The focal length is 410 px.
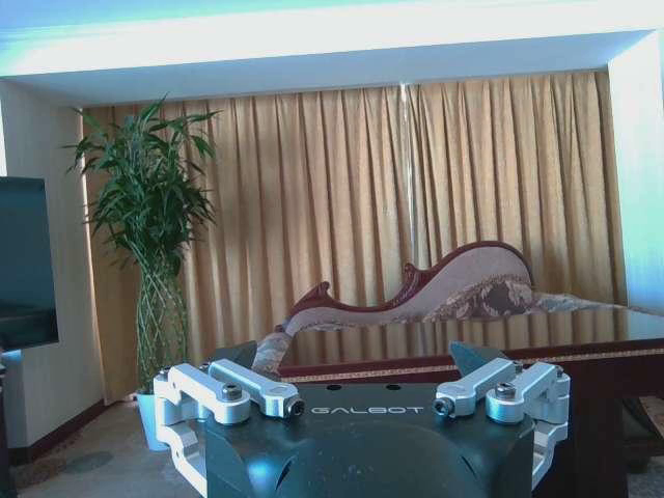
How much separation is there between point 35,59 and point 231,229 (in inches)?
62.05

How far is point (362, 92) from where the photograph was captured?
3.21 metres

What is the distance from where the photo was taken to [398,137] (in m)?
3.20

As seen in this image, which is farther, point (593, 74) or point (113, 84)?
point (593, 74)

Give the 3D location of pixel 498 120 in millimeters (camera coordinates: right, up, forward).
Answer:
(1315, 1071, 3261)

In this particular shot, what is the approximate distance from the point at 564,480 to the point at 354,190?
230.0cm

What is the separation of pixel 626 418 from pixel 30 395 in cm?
321.4

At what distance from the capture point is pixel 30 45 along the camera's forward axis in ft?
7.80

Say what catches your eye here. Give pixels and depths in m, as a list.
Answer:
- table (591, 358): 1.050 m

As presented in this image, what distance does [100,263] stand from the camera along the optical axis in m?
3.15

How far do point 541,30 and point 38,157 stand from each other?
3.26 metres

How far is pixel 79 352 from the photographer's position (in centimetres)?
293.1

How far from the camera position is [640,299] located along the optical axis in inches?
106.97

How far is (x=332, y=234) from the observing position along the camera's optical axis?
3.22 m

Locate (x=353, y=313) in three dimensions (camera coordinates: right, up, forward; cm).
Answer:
(12.2, -38.1, 263.0)

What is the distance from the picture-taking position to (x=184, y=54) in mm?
2391

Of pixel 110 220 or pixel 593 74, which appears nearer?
pixel 110 220

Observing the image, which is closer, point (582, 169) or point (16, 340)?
point (16, 340)
